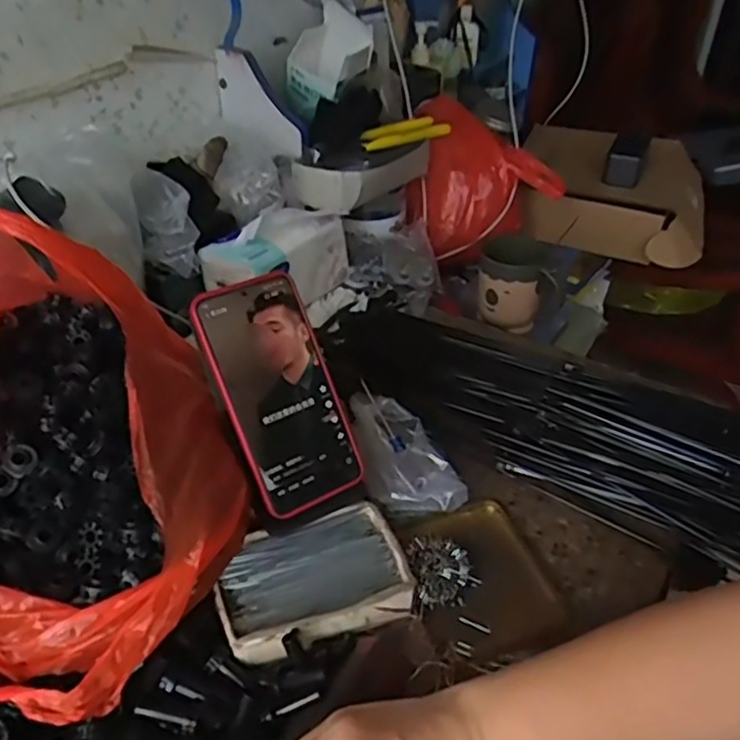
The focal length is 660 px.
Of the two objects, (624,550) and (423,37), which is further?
(423,37)

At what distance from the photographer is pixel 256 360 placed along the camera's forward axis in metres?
0.461

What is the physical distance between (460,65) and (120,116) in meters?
0.692

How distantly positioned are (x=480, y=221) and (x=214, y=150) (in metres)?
0.379

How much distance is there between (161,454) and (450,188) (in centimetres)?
61.2

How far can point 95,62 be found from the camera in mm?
687

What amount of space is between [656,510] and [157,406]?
1.256 feet

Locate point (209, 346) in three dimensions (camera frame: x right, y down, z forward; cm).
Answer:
(-10.9, -1.6, 44.8)

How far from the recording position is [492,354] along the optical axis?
0.668 metres

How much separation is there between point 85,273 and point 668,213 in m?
0.820

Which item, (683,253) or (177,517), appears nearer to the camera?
(177,517)

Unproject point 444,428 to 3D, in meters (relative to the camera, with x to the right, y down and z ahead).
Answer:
(0.068, 0.053, 0.602)

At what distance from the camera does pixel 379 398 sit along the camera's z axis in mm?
588

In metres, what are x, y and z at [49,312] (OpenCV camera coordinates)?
(-0.241, -0.043, 0.497)

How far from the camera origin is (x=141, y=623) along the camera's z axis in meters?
0.362

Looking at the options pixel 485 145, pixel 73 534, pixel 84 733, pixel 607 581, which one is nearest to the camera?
pixel 84 733

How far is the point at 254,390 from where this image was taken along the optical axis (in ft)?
1.498

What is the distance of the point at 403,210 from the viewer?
2.866ft

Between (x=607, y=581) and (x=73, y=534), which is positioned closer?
(x=73, y=534)

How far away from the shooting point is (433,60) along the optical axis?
1154 millimetres

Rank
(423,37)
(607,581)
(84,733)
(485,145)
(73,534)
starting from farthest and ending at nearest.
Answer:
1. (423,37)
2. (485,145)
3. (607,581)
4. (73,534)
5. (84,733)

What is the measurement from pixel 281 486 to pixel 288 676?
120 millimetres

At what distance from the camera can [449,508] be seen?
524mm
